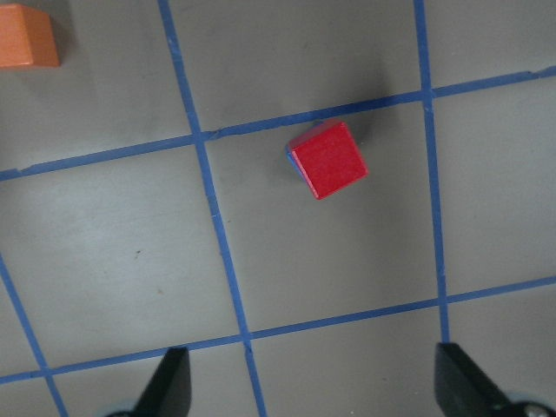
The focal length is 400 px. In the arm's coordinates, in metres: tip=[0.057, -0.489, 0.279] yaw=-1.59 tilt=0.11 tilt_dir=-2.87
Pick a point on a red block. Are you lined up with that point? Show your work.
Red block: pixel (325, 154)
Where the gripper would land: (282, 205)
Gap right in the image ≈ 0.037 m
Gap up in the image ≈ 0.061 m
Image right, in the arm's axes = (cos(yaw), sin(yaw)) = (cos(-1.59), sin(-1.59)) = (-0.019, -1.000)
Image up, in the arm's axes = (-sin(yaw), cos(yaw)) = (1.000, -0.019)
Move = gap right × image right + gap up × image up = 0.037 × (-0.019, -1.000) + 0.061 × (1.000, -0.019) = (0.060, -0.038) m
Goal = tip + move = (0.057, -0.489) + (0.060, -0.038) = (0.117, -0.527) m
Length of the move = √(0.060² + (-0.038)²) = 0.071 m
Lined up (within 0.02 m)? 0.071 ≥ 0.02, so no
